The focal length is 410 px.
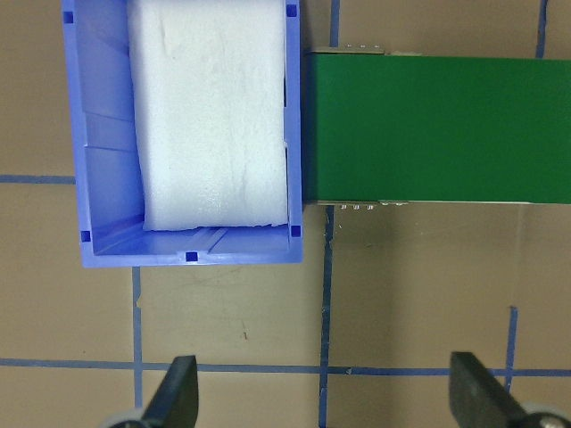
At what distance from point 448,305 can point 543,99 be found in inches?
10.31

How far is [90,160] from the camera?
1.229 ft

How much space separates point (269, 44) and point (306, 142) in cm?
12.1

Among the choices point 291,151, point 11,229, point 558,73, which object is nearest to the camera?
point 291,151

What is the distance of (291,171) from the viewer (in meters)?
0.368

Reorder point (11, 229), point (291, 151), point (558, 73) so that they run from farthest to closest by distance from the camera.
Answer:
point (11, 229)
point (558, 73)
point (291, 151)

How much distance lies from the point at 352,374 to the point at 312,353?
0.195ft

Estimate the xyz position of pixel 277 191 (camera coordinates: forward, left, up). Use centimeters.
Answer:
(47.4, 1.3, 2.8)

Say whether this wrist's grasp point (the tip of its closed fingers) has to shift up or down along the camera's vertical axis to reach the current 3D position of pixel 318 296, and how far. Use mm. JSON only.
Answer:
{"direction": "down", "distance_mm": 45}

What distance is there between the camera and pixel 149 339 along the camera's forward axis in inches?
20.95

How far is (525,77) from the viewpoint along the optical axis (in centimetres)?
42.3

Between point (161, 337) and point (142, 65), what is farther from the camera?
point (161, 337)

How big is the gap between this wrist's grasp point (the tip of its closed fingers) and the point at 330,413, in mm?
437

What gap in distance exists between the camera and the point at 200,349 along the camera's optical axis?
53.4cm

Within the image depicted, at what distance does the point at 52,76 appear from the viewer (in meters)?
0.491

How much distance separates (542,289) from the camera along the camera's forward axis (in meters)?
0.523

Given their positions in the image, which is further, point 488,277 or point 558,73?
point 488,277

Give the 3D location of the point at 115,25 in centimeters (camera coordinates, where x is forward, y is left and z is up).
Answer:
(42.8, 17.9, 19.7)

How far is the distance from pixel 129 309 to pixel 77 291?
0.070 m

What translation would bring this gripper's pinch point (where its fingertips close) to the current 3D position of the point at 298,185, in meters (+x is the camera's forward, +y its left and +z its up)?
(0.209, 0.003, 0.084)

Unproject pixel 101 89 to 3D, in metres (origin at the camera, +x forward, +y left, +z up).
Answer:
(0.396, 0.179, 0.121)

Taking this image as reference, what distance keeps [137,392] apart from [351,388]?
279 mm

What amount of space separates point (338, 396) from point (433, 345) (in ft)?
0.457

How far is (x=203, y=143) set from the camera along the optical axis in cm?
46.5

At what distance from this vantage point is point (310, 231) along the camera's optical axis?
1.687 ft

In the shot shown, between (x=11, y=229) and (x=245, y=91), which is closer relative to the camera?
(x=245, y=91)

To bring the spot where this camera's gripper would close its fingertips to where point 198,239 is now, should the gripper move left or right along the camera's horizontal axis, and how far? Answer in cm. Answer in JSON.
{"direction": "left", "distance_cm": 10.6}
